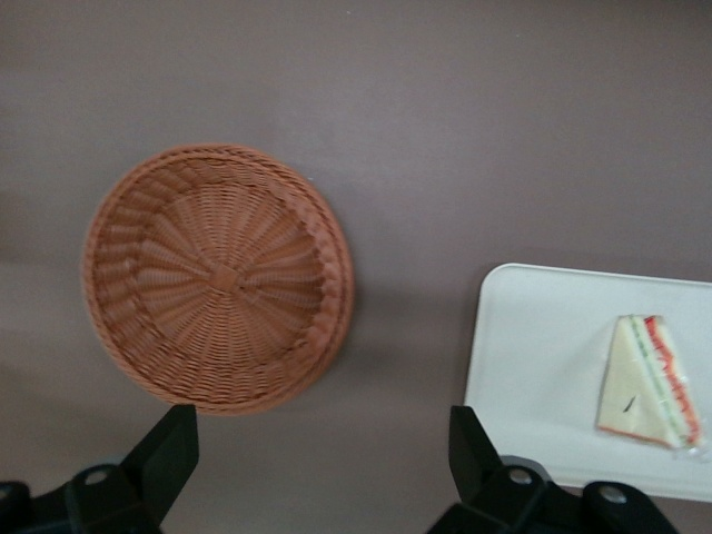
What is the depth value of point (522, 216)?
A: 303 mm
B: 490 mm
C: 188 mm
B: 490 mm

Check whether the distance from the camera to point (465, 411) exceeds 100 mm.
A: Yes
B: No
A: Yes

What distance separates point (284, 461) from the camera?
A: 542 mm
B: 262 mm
A: 542 mm

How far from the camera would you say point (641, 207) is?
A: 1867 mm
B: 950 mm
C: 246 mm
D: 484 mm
D: 484 mm

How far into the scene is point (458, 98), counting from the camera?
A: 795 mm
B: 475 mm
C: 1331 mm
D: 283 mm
B: 475 mm

